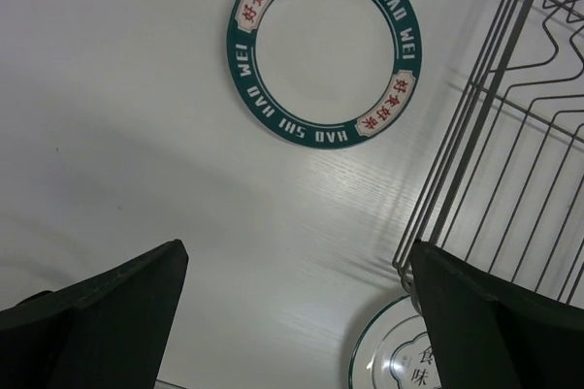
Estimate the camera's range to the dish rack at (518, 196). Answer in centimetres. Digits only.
40.5
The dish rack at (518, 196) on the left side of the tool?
nope
